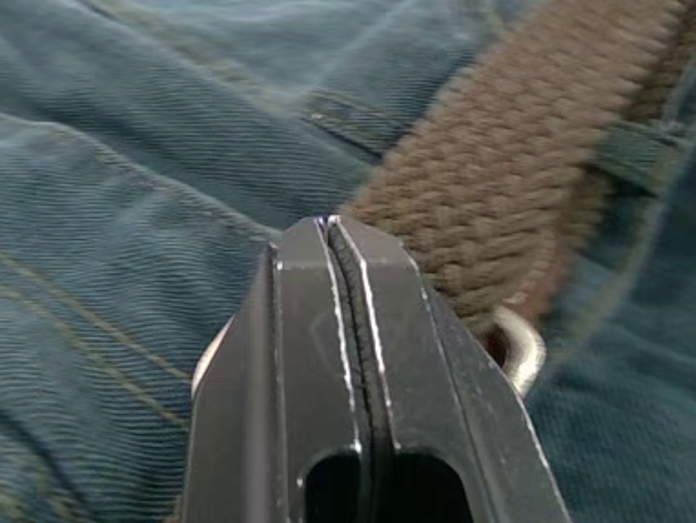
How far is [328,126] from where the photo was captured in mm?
169

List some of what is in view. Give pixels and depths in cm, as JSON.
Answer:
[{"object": "silver buckle", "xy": [520, 347], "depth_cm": 9.9}]

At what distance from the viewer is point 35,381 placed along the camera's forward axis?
0.111 m

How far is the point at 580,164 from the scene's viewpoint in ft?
0.377

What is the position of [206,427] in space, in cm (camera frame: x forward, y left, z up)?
(6.4, 1.3, -1.5)

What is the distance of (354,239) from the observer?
83 mm

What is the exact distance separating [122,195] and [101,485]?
6.4cm

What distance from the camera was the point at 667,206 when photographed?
0.158 meters

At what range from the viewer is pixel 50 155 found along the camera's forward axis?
0.153 meters

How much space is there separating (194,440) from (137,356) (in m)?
0.060

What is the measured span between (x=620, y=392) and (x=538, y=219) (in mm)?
44

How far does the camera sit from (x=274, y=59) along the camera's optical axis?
202mm

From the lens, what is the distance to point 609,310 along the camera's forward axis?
14.5cm

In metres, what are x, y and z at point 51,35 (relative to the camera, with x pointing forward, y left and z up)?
(0.194, 0.085, 0.065)

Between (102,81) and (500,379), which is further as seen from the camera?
(102,81)

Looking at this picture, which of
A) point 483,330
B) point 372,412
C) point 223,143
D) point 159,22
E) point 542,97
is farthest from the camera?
point 159,22

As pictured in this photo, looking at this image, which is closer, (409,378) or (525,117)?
(409,378)

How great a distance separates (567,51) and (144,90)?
10.1 centimetres
